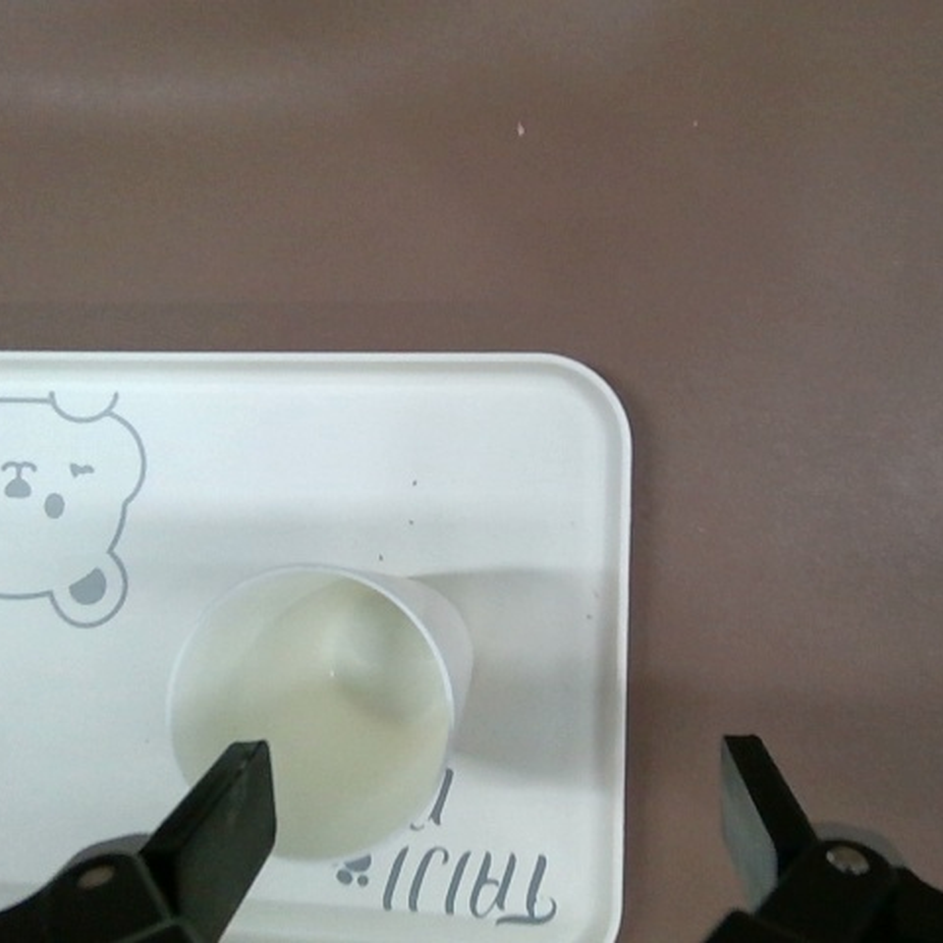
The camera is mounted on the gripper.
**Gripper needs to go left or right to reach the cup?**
left

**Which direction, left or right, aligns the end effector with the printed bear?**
left

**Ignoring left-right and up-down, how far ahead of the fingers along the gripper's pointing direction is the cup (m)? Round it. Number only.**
0.11

